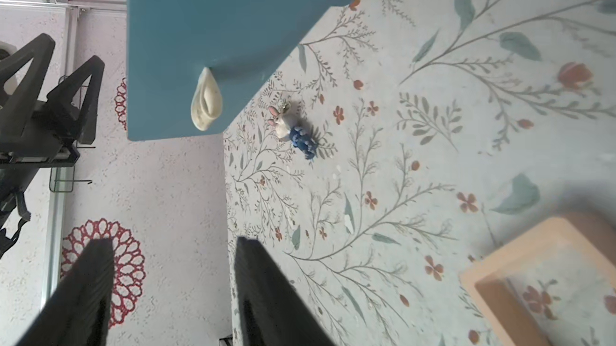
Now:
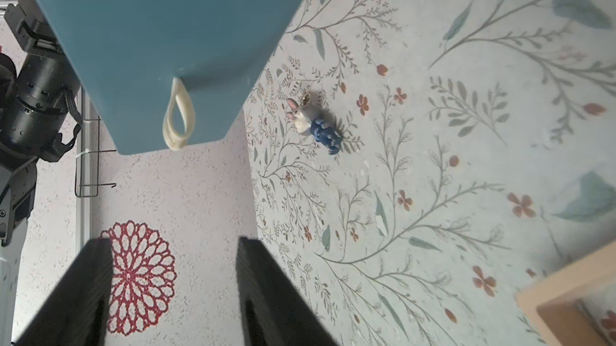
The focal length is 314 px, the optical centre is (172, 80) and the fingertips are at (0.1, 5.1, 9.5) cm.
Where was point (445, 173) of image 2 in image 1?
[407, 176]
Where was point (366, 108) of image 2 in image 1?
[342, 118]
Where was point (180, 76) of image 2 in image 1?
[209, 66]
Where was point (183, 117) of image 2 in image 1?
[207, 103]
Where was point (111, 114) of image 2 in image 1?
[139, 98]
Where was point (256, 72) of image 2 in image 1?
[270, 70]
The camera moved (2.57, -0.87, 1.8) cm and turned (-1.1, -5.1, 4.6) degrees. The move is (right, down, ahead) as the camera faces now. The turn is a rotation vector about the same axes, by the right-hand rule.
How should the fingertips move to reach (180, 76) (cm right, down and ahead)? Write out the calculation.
In image 1: (209, 66)
Lens distortion: small
Corrected for the turn = (209, 66) rotated by (1.1, 5.1, -4.6) degrees = (236, 56)
Shift in x = 236 - 180 = 56 px
Pixels from centre = 236 - 172 = 64 px
Depth = (focal length * move right - pixels from centre * move ahead) / shift = (314 * 2.57 - 64 * 1.8) / 56 = (806.98 - 115.2) / 56 = 691.78 / 56 = 12.4 cm
Right of the camera = (x - centre x) * depth / focal length = (180 - 172) * 12.4 / 314 = 0.3 cm
Down from the camera = (y - centre y) * depth / focal length = (76 - 80) * 12.4 / 314 = -0.2 cm
From the fingertips = (right, down, depth) - fingertips = (0.3, -0.2, 12.4) - (0.1, 5.1, 9.5) = (0.2, -5.3, 2.9) cm
Between the fingers? no
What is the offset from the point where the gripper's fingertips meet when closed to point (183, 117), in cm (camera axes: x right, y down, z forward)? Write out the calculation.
In image 1: (207, 103)
Lens distortion: small
Corrected for the turn = (207, 103) rotated by (1.1, 5.1, -4.6) degrees = (237, 93)
Shift in x = 237 - 183 = 54 px
Pixels from centre = 237 - 172 = 65 px
Depth = (focal length * move right - pixels from centre * move ahead) / shift = (314 * 2.57 - 65 * 1.8) / 54 = (806.98 - 117) / 54 = 689.98 / 54 = 12.8 cm
Right of the camera = (x - centre x) * depth / focal length = (183 - 172) * 12.8 / 314 = 0.4 cm
Down from the camera = (y - centre y) * depth / focal length = (117 - 80) * 12.8 / 314 = 1.5 cm
From the fingertips = (right, down, depth) - fingertips = (0.4, 1.5, 12.8) - (0.1, 5.1, 9.5) = (0.3, -3.6, 3.3) cm
Between the fingers? no
